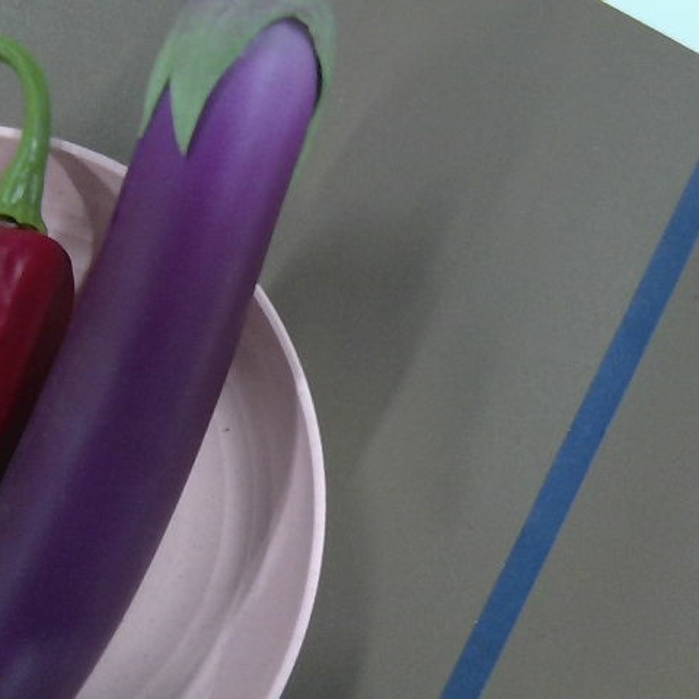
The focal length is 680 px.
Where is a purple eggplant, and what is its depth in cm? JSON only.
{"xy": [58, 557], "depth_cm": 14.8}
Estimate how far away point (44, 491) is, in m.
0.148
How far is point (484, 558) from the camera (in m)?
0.200
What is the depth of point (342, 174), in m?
0.214
